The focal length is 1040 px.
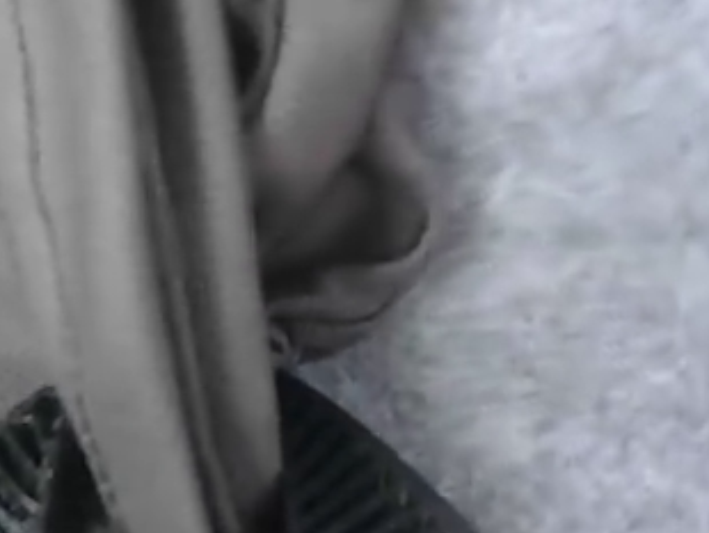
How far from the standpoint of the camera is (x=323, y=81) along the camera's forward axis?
0.100m

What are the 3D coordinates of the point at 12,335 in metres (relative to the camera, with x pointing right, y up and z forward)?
(-0.040, -0.008, 0.119)

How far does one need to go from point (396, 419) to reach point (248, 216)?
3.5 cm

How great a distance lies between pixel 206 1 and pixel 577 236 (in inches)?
1.89

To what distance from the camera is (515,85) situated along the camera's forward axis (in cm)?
11.4

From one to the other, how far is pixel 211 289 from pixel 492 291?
3.4 centimetres

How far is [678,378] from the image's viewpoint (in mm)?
121

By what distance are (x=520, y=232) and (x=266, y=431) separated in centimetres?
3.6

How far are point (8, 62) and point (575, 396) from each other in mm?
73

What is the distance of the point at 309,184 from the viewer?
0.342 feet

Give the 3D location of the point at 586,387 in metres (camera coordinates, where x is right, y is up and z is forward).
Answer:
(0.026, -0.014, 0.122)

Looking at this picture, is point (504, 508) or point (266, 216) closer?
point (266, 216)

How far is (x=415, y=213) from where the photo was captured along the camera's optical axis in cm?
11.4

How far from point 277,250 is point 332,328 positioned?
0.044 feet

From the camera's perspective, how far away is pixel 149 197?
0.103 m

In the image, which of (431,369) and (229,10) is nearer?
(229,10)

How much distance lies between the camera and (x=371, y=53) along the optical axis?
102 mm

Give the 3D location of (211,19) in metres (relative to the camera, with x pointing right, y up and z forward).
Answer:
(-0.014, 0.024, 0.099)

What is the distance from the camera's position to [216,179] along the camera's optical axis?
100 mm

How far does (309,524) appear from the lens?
10.1 cm

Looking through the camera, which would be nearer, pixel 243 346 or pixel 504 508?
pixel 243 346
